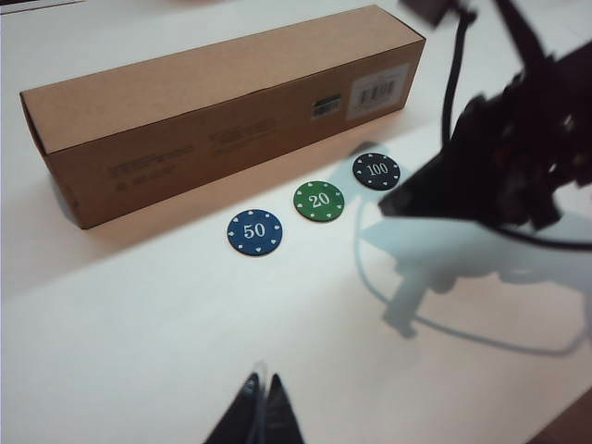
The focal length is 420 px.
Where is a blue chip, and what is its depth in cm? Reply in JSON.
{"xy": [253, 231], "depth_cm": 29.2}
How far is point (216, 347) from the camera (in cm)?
24.3
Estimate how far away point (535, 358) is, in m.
0.26
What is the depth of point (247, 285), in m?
0.27
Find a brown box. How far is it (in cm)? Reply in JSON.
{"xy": [130, 136], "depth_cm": 25.1}
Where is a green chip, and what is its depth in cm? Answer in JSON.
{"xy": [319, 203], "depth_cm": 31.3}
